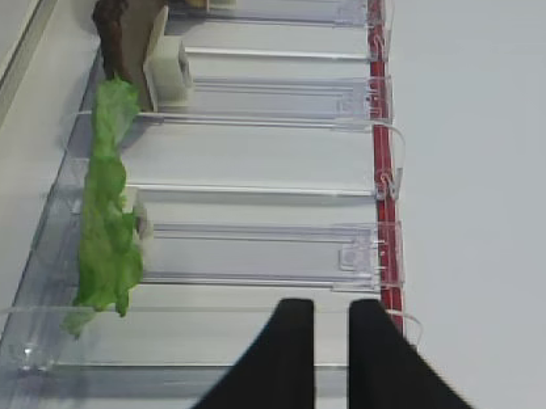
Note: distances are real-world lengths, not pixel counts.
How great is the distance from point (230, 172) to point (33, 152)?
0.114m

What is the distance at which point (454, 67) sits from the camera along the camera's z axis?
1.395ft

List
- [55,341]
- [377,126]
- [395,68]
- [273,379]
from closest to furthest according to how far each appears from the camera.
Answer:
[273,379] → [55,341] → [377,126] → [395,68]

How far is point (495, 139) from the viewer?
0.384m

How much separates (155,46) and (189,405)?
19.6cm

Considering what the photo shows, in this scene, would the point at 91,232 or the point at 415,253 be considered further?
the point at 415,253

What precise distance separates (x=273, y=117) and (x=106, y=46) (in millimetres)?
110

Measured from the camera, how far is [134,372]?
1.000 feet

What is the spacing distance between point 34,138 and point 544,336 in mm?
305

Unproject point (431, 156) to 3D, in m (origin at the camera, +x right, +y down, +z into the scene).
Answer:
(0.095, -0.029, 0.377)

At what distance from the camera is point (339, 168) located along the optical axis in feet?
1.228

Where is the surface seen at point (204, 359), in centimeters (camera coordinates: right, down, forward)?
(-3.2, 7.3, 30.7)

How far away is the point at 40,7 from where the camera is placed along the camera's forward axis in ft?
1.506

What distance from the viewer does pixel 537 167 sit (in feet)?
1.213

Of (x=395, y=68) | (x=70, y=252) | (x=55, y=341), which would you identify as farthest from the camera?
(x=395, y=68)

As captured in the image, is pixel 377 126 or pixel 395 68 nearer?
pixel 377 126

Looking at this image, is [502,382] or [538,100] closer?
[502,382]

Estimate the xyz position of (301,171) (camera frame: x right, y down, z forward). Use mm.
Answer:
(16, -20, 374)

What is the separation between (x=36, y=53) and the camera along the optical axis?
442 mm

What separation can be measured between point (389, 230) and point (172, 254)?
116 mm

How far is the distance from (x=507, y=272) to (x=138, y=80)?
224mm

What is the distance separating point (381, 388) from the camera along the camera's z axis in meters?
0.083

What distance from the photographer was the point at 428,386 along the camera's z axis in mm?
84
